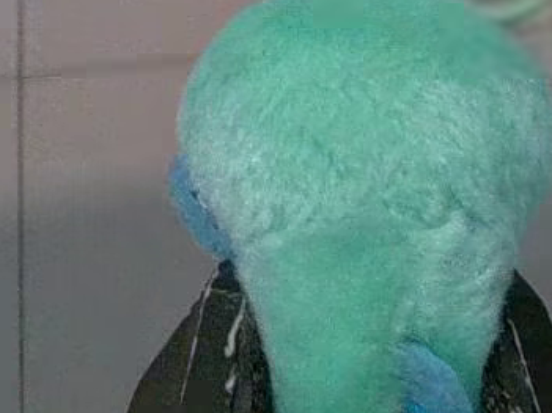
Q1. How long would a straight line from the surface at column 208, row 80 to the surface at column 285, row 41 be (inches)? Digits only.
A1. 0.5

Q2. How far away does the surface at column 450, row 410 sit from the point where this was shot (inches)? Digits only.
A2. 2.8

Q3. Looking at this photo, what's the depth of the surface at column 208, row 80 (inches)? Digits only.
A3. 3.4

